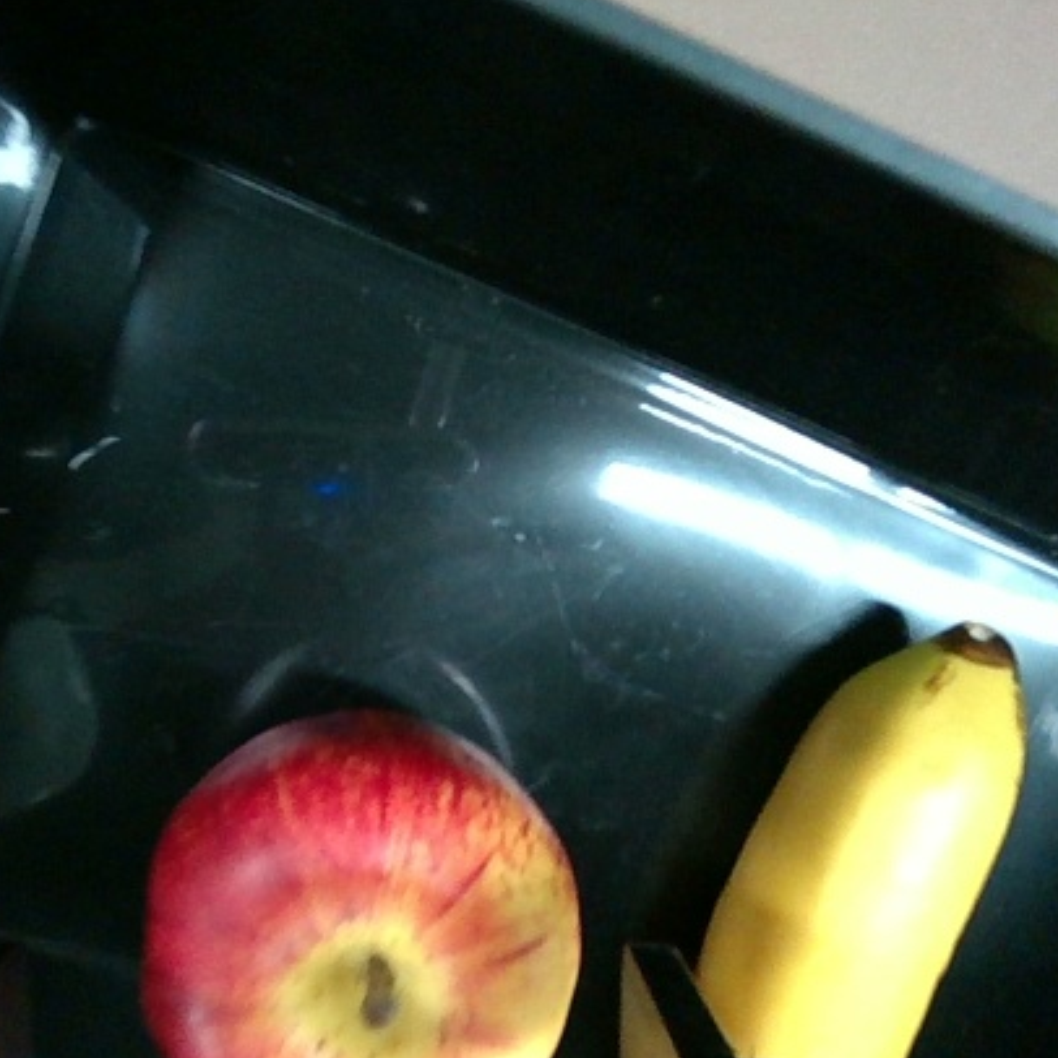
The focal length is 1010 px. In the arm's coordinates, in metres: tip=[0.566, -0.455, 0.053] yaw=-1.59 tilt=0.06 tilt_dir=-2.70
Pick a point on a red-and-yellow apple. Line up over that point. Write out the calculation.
Red-and-yellow apple: at (360, 936)
Where the gripper would land: (325, 1003)
Error right in the image ≈ 0.007 m
Error up in the image ≈ 0.019 m
Image right, in the arm's axes = (cos(yaw), sin(yaw)) = (cos(-1.59), sin(-1.59)) = (-0.019, -1.000)
Image up, in the arm's axes = (-sin(yaw), cos(yaw)) = (1.000, -0.019)
Move = error right · image right + error up · image up = 0.007 · (-0.019, -1.000) + 0.019 · (1.000, -0.019) = (0.019, -0.007) m
Goal = tip + move = (0.566, -0.455) + (0.019, -0.007) = (0.585, -0.462) m
Length of the move = √(0.019² + (-0.007)²) = 0.02025 m
Lined up before the move (within 0.02 m)? 0.02025 ≥ 0.02, so no
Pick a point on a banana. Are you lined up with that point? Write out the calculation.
Banana: at (863, 871)
Where the gripper would land: (325, 1003)
Error right in the image ≈ 0.099 m
Error up in the image ≈ 0.011 m
Image right, in the arm's axes = (cos(yaw), sin(yaw)) = (cos(-1.59), sin(-1.59)) = (-0.019, -1.000)
Image up, in the arm's axes = (-sin(yaw), cos(yaw)) = (1.000, -0.019)
Move = error right · image right + error up · image up = 0.099 · (-0.019, -1.000) + 0.011 · (1.000, -0.019) = (0.009, -0.099) m
Goal = tip + move = (0.566, -0.455) + (0.009, -0.099) = (0.575, -0.554) m
Length of the move = √(0.009² + (-0.099)²) = 0.099 m
Lined up (within 0.02 m)? 0.099 ≥ 0.02, so no
